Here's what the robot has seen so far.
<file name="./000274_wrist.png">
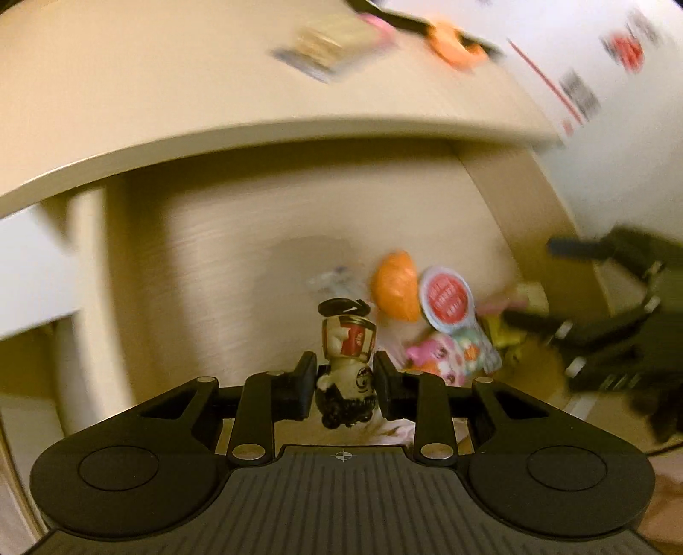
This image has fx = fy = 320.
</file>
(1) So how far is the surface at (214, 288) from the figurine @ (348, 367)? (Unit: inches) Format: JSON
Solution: {"value_in": 5.7}
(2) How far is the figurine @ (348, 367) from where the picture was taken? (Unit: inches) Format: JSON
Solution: {"value_in": 5.1}
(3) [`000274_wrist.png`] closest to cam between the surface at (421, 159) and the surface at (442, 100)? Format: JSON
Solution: {"value": "surface at (442, 100)"}
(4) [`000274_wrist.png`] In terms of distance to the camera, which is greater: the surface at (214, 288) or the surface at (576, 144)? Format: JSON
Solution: {"value": "surface at (576, 144)"}
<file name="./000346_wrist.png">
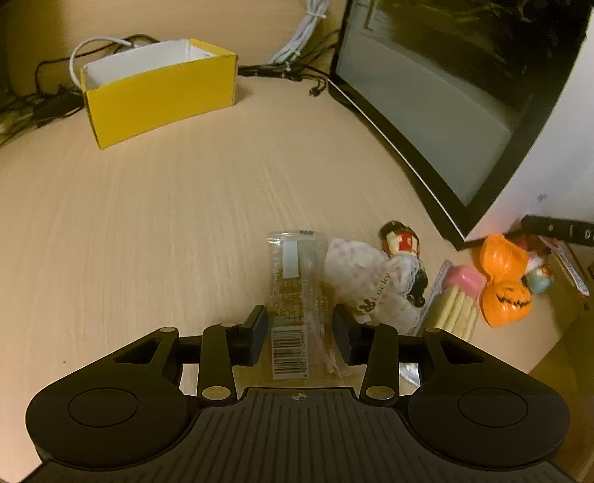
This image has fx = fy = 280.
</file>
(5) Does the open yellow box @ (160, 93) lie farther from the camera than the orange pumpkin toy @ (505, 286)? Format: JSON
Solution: {"value": true}
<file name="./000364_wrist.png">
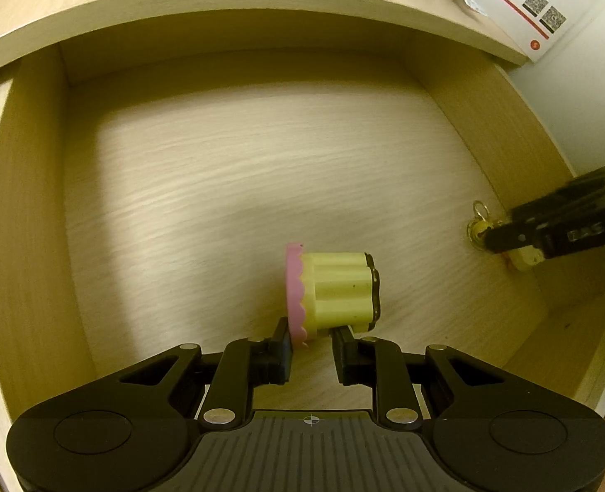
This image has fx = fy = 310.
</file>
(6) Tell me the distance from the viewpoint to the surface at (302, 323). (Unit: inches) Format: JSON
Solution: {"value_in": 4.6}
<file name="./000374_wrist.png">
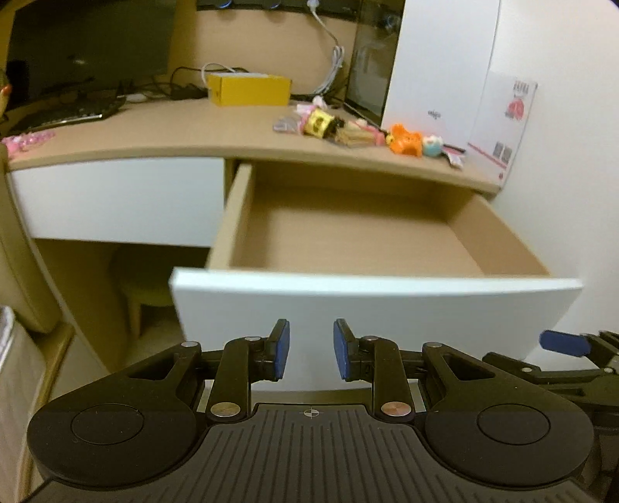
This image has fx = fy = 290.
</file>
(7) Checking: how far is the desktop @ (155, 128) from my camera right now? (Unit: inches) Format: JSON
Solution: {"value_in": 16.2}
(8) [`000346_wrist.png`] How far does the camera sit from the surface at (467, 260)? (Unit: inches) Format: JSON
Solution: {"value_in": 9.4}
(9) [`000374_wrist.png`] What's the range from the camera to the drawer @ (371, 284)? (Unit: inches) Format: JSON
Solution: {"value_in": 7.3}
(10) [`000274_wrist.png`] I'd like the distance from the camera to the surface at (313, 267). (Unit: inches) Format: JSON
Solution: {"value_in": 10.3}
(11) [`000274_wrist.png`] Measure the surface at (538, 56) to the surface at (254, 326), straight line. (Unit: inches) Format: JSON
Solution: {"value_in": 16.3}
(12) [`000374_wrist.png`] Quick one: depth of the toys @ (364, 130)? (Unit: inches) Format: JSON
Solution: {"value_in": 17.2}
